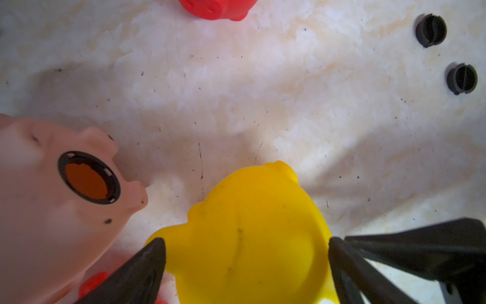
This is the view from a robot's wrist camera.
Which way, up or down in its own camera frame, should the end effector shift to point directly at the red piggy bank at pixel (211, 10)?
up

How much reach is still needed along the approach axis to get level with the pale pink piggy bank at pixel (69, 202) in mm? Just the number.
12

Gripper-to-pale pink piggy bank at pixel (69, 202) alignment offset, please. In mm, please. Just the number. Positive means right and down.
-99, -20

